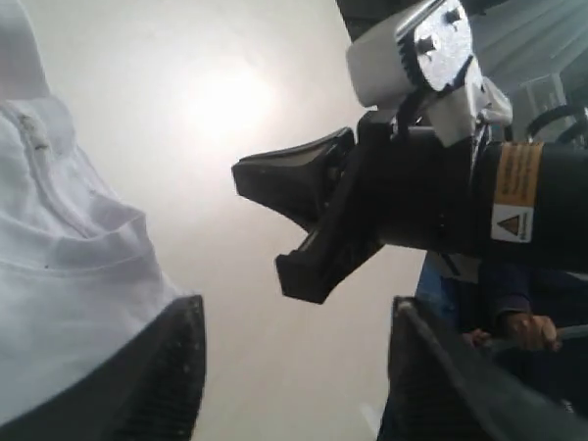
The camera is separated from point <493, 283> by 1.321m.
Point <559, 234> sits 0.196m from the camera.
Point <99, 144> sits 0.282m from the camera.
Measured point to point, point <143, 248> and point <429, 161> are 0.176m apart.
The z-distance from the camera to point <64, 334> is 0.238m.
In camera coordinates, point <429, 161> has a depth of 0.212m.
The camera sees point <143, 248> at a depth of 0.293m.
